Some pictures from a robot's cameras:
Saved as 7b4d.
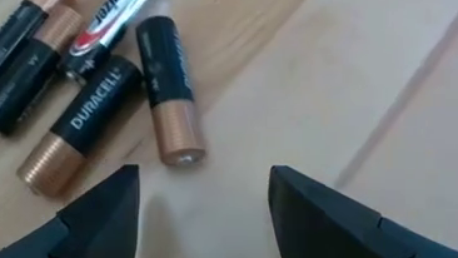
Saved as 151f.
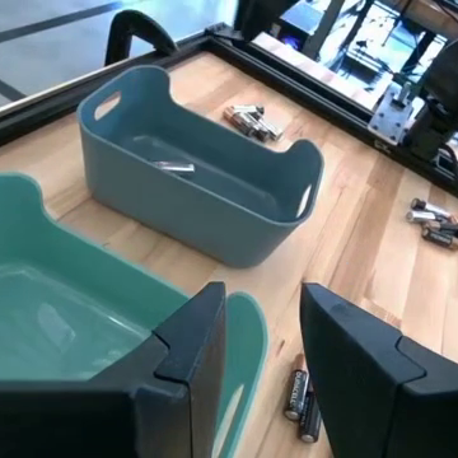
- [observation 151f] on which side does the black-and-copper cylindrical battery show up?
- Right
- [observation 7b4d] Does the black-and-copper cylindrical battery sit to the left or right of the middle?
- Left
